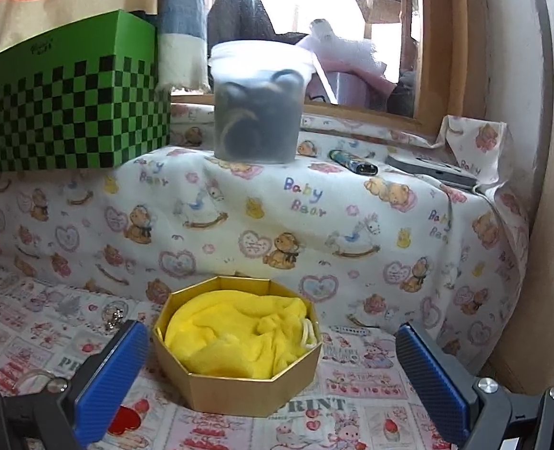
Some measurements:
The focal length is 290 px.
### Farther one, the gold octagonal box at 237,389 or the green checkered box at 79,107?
The green checkered box

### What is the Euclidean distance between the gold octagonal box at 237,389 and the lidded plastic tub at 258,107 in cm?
About 20.4 cm

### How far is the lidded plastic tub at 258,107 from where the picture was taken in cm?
About 22.2 cm

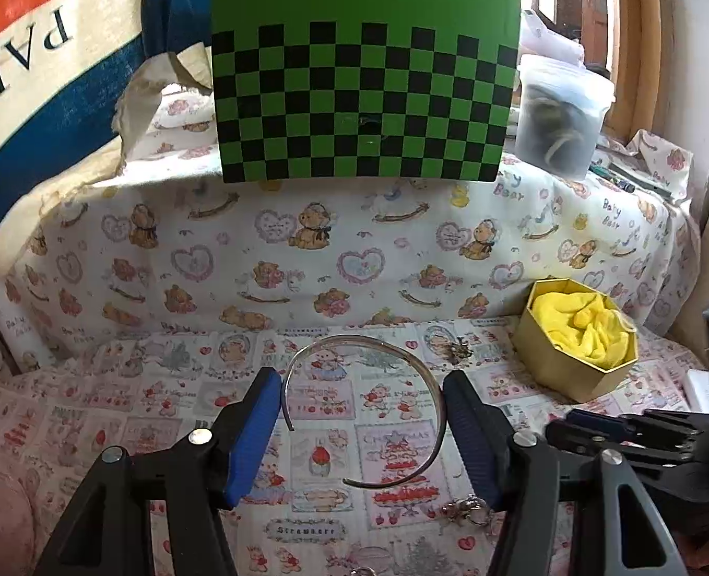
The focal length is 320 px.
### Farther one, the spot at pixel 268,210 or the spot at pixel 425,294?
The spot at pixel 425,294

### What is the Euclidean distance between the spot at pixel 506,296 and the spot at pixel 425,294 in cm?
About 8.2 cm

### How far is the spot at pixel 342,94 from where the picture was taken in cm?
About 14.7 cm

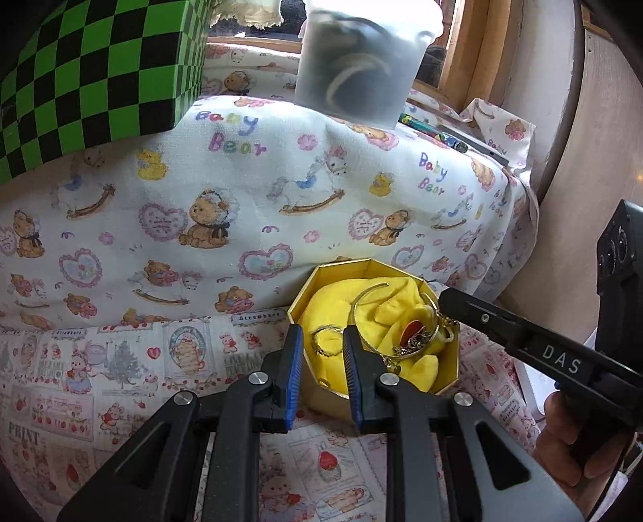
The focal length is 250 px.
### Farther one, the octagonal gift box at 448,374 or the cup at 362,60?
The octagonal gift box

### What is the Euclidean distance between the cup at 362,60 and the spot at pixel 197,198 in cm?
About 11.9 cm

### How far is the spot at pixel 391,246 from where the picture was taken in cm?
About 19.8 cm

